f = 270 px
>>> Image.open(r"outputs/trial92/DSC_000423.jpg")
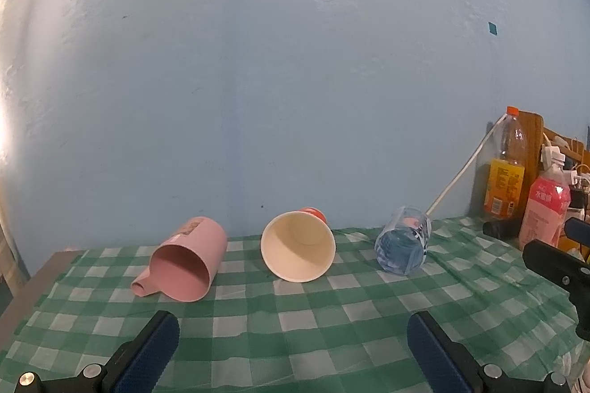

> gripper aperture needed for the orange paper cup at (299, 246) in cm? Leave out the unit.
9.1
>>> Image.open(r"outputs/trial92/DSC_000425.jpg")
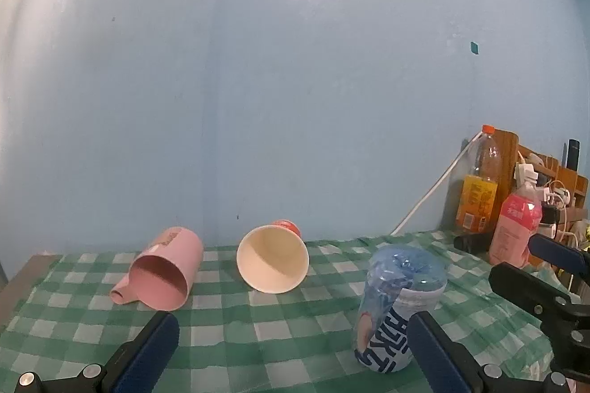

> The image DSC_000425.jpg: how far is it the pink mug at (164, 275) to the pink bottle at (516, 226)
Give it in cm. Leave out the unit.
57.9
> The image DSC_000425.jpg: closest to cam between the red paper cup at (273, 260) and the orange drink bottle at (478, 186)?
red paper cup
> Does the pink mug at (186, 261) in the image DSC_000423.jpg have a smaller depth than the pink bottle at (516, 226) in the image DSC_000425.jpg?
Yes.
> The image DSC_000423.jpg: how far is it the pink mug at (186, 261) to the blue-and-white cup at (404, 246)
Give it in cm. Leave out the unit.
27.5
